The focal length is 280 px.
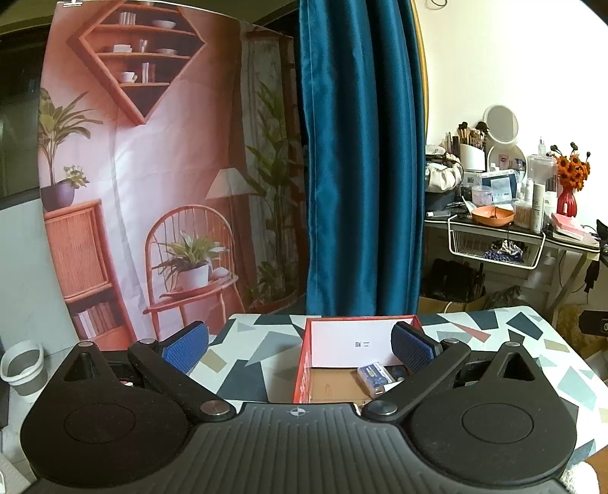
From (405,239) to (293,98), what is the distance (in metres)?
1.03

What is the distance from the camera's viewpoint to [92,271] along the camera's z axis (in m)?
0.77

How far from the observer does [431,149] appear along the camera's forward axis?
924mm

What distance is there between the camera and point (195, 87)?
3.075 feet

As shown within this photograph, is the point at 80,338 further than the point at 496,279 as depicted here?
No

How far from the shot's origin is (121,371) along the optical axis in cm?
8.1

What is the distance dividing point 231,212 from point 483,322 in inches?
41.24

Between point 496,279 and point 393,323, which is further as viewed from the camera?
point 496,279

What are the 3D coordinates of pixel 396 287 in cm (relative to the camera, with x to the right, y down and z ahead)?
(29.5, 9.5, 82.2)

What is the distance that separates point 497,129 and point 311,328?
47.76 inches

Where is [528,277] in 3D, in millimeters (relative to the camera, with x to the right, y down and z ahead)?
(1175, 110, 1105)

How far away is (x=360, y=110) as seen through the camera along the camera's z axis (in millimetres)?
610

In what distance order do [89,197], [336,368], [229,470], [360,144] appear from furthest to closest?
1. [89,197]
2. [360,144]
3. [336,368]
4. [229,470]

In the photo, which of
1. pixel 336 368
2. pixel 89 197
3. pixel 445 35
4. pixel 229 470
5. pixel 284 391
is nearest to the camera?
pixel 229 470

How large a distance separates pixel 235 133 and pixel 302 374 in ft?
3.46

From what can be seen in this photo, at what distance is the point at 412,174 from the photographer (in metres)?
0.77

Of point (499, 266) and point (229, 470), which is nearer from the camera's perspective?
point (229, 470)

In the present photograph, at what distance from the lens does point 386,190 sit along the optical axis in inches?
29.36

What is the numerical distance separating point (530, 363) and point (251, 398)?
1.757 ft

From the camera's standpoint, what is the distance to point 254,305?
1.38m

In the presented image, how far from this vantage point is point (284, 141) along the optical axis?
54.01 inches

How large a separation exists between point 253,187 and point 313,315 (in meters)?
0.70

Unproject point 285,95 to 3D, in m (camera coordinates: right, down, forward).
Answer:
(-0.072, -0.835, 1.310)
